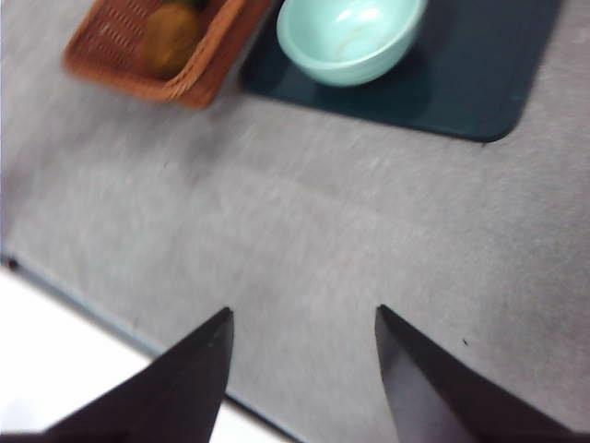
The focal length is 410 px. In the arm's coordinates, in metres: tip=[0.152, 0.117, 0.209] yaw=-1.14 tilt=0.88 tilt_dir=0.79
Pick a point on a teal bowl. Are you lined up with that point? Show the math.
Teal bowl: pixel (343, 41)
Going straight down, the gripper lands at: (408, 374)
Error right in the picture: about -0.030 m
Error up in the picture: about 0.300 m
Picture right, in the arm's axes = (cos(yaw), sin(yaw)) = (cos(-1.14), sin(-1.14)) = (0.418, -0.909)
Picture up, in the arm's axes = (-sin(yaw), cos(yaw)) = (0.909, 0.418)
Move = error right * picture right + error up * picture up = -0.030 * (0.418, -0.909) + 0.300 * (0.909, 0.418) = (0.260, 0.153) m
Goal = tip + move = (0.152, 0.117) + (0.260, 0.153) = (0.412, 0.270) m
Length of the move = sqrt(0.260^2 + 0.153^2) = 0.302 m
Lined up (within 0.02 m)? 0.302 >= 0.02, so no
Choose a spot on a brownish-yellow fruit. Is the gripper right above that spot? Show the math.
Brownish-yellow fruit: pixel (175, 29)
Going straight down, the gripper lands at: (408, 374)
Error right in the picture: about -0.201 m
Error up in the picture: about 0.342 m
Picture right, in the arm's axes = (cos(yaw), sin(yaw)) = (cos(-1.14), sin(-1.14)) = (0.418, -0.909)
Picture up, in the arm's axes = (-sin(yaw), cos(yaw)) = (0.909, 0.418)
Move = error right * picture right + error up * picture up = -0.201 * (0.418, -0.909) + 0.342 * (0.909, 0.418) = (0.227, 0.326) m
Goal = tip + move = (0.152, 0.117) + (0.227, 0.326) = (0.379, 0.443) m
Length of the move = sqrt(0.227^2 + 0.326^2) = 0.397 m
Lined up (within 0.02 m)? 0.397 >= 0.02, so no
